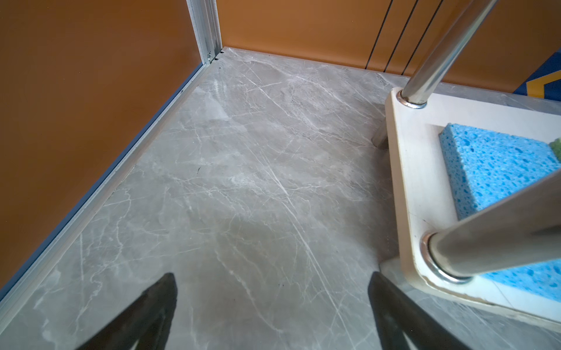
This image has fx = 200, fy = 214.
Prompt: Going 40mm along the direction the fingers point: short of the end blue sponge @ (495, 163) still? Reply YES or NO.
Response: YES

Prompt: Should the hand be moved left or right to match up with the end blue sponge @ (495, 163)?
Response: Right, that's it.

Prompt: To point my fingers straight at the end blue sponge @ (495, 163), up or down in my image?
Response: Shift up.

